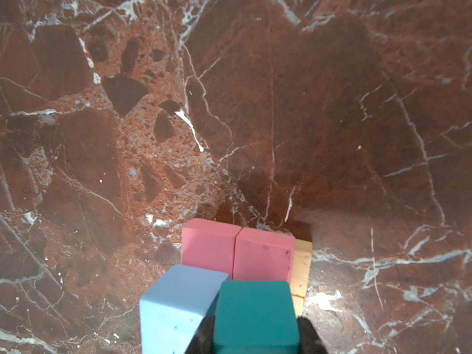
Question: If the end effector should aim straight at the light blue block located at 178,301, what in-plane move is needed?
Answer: left: 2.9 cm; up: 0.5 cm

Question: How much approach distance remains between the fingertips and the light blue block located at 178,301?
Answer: 0.9 cm

